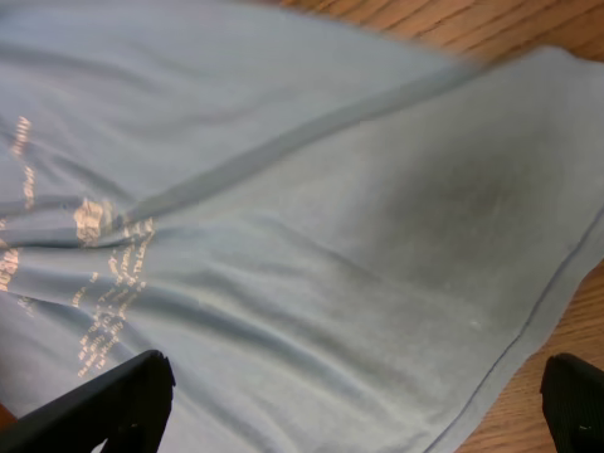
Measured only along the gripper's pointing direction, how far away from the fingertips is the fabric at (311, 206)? ~15.9 cm
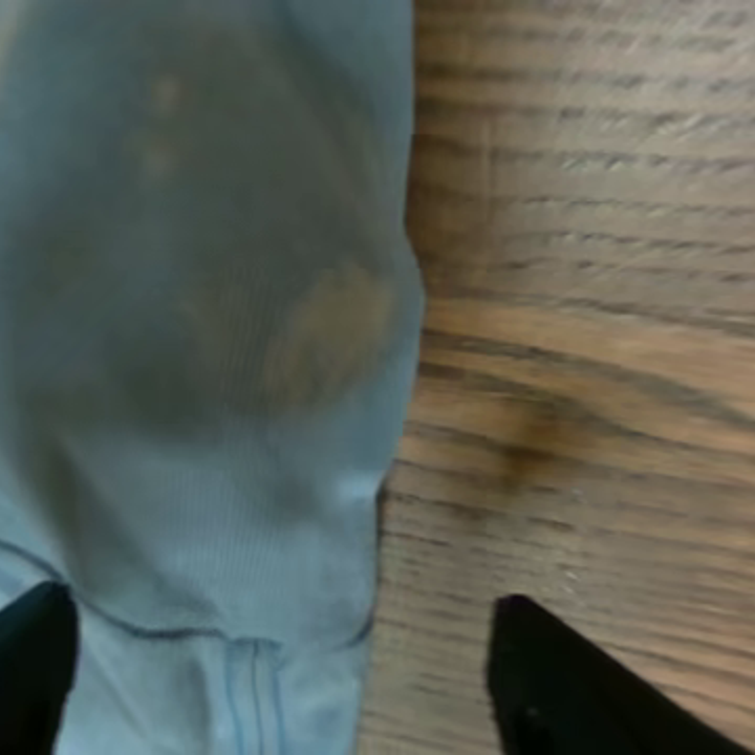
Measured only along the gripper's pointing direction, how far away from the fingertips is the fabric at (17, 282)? ~2.3 cm
